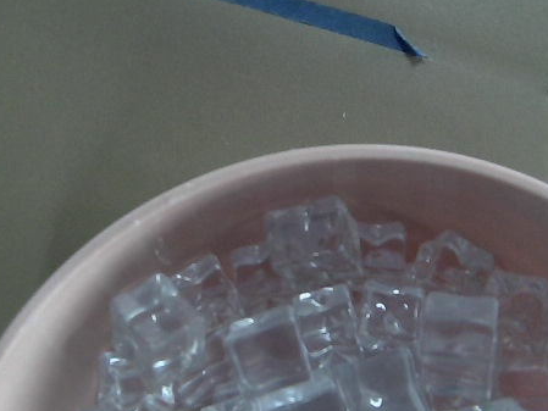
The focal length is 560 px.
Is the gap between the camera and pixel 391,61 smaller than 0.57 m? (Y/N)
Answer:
Y.
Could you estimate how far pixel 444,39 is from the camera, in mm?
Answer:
239 mm.
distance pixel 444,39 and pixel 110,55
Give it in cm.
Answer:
14.2 cm.
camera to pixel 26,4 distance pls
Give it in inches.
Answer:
9.4 in.
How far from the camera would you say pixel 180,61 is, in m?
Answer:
0.238 m.
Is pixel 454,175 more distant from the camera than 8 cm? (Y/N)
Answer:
Y.
